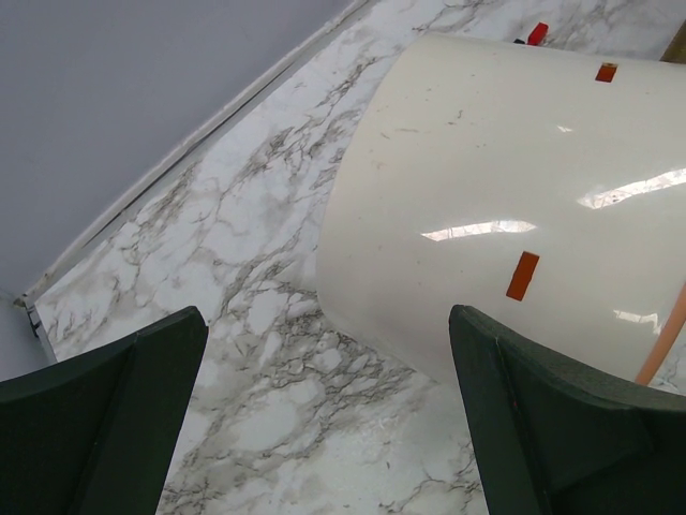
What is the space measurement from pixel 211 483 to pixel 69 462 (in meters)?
0.420

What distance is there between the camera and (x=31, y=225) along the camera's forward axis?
0.557 metres

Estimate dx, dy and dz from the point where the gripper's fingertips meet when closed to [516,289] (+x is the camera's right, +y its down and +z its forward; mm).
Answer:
(84, -7, 41)

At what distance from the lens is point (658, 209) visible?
0.168 meters

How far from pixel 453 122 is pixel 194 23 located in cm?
43.8

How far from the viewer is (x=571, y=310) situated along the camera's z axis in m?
0.180

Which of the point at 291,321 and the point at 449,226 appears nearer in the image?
the point at 449,226

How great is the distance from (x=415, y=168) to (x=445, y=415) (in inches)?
10.80

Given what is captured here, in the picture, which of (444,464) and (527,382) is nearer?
(527,382)

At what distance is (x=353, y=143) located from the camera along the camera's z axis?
0.227 m

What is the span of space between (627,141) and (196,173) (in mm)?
520

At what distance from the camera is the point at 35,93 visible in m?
0.457

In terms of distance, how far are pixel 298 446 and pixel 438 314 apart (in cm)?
28.3

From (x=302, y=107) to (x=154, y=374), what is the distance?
1.669 feet

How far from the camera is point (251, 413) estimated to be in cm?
45.1

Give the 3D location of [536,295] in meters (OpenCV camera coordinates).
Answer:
(0.084, 0.014, 0.186)

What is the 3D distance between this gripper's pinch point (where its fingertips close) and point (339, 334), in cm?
30.8

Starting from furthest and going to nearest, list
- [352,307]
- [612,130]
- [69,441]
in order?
[352,307], [612,130], [69,441]

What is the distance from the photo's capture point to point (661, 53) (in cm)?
44.9

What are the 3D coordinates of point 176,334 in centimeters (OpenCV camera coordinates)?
(-5.1, 2.1, 12.6)

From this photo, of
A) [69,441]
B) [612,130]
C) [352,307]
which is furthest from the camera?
[352,307]

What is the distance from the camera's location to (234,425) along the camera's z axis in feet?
1.483

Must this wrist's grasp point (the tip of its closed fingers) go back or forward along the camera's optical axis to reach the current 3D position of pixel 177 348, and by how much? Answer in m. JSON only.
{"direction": "back", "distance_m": 0.023}

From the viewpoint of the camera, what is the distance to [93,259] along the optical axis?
0.581 meters

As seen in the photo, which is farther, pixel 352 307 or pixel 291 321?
pixel 291 321

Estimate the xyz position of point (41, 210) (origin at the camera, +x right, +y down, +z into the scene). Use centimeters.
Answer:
(-40.5, -6.9, 55.1)

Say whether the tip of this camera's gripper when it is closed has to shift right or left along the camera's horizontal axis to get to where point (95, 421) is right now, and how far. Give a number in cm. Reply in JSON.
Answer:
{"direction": "left", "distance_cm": 4.5}
